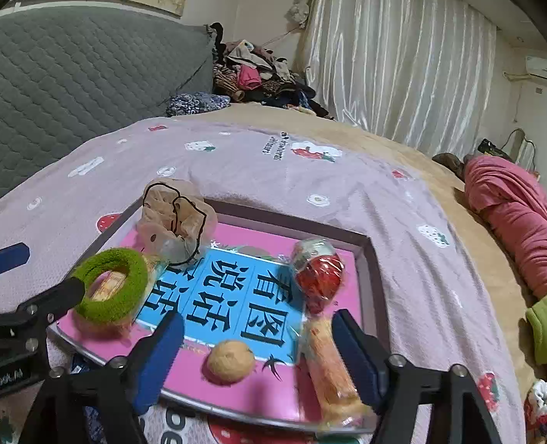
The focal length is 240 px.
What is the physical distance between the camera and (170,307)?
0.19 meters

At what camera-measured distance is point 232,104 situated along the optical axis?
1360 mm

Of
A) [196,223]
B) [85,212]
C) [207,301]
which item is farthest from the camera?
[85,212]

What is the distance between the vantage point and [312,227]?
0.29 m

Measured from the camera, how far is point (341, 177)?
47.7cm

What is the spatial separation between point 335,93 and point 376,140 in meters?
1.20

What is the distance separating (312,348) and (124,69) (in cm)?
103.7

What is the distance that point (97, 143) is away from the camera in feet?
1.59

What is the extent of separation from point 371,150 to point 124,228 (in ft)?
2.90

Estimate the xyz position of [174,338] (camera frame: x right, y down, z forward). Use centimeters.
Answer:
(-4.4, 5.1, 9.0)

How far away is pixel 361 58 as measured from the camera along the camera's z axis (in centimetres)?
176.0

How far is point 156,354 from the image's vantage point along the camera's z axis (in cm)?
7.2

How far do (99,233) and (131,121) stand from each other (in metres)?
0.74

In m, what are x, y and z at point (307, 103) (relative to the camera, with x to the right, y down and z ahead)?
(0.282, -0.975, 1.761)

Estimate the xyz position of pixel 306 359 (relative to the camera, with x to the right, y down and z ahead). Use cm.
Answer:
(2.8, 10.7, 16.3)

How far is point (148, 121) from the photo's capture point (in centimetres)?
69.7

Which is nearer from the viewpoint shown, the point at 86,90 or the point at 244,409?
the point at 244,409

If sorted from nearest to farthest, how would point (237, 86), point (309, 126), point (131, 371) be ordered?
1. point (131, 371)
2. point (309, 126)
3. point (237, 86)

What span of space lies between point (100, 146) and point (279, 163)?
0.46 metres

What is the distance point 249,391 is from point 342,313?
10.4cm

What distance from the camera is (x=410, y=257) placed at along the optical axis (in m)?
0.30

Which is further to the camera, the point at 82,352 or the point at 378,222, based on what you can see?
the point at 378,222

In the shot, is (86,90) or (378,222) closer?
(378,222)
